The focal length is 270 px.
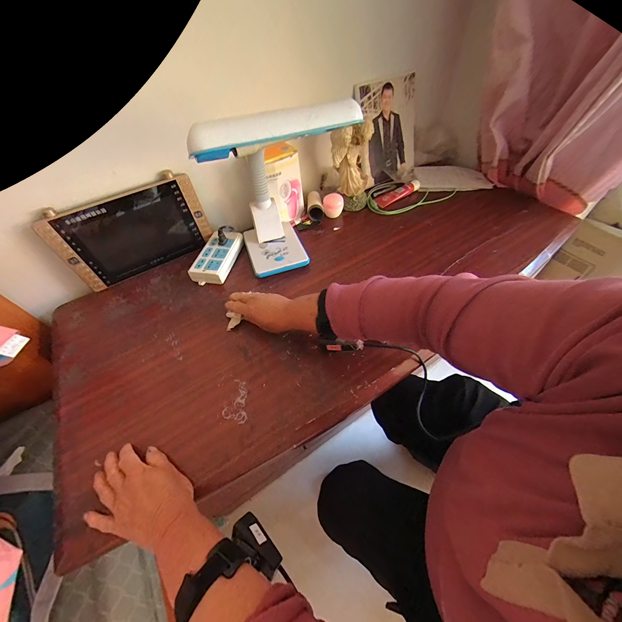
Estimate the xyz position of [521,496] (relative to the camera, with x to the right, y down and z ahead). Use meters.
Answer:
(0.167, 0.147, 0.212)

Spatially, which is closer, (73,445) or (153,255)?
(73,445)

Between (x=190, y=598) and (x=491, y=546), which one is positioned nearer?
(x=491, y=546)

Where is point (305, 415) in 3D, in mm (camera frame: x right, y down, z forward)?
(-9, 164, 421)

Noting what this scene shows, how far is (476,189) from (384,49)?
549 millimetres

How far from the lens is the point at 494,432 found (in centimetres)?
26.6

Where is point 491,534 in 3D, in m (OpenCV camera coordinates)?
(0.150, 0.186, 0.222)

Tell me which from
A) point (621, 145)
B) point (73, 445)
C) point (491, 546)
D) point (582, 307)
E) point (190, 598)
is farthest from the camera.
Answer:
point (621, 145)

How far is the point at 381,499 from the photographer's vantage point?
0.54 m

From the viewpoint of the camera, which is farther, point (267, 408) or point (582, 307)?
point (267, 408)

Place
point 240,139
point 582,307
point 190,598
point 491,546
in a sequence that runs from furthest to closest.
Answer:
point 240,139 → point 190,598 → point 491,546 → point 582,307

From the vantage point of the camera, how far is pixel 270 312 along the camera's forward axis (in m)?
0.47

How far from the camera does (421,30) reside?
710 mm

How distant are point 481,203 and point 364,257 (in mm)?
353

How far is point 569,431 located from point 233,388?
41.4 cm

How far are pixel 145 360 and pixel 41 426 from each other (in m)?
0.32

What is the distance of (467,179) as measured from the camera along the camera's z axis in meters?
0.81

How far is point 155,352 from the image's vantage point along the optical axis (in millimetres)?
510

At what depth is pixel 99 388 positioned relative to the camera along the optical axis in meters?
0.47

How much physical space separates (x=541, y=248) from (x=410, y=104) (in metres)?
0.54

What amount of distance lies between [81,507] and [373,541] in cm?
46.9

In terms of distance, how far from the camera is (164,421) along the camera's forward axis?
0.43m

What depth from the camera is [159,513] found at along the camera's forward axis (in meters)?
0.32
